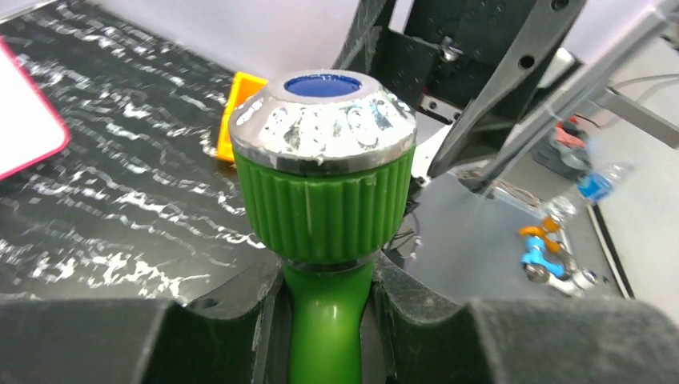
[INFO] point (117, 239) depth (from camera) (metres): 0.473
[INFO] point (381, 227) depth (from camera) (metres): 0.080
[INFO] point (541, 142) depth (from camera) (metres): 2.750
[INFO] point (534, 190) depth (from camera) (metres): 2.474
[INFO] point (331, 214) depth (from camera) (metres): 0.073
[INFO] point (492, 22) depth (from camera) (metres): 0.212
